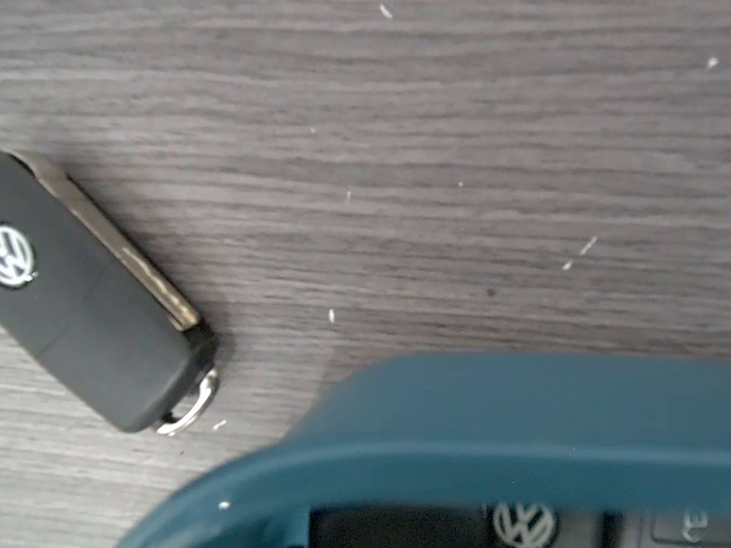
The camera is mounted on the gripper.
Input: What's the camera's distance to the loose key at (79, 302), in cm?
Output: 10.5
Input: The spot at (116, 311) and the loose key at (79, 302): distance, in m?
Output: 0.009
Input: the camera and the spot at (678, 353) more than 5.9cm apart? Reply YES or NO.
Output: YES.
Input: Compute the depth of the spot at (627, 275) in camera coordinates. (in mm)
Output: 98
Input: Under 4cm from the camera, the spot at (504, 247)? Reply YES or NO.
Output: NO.
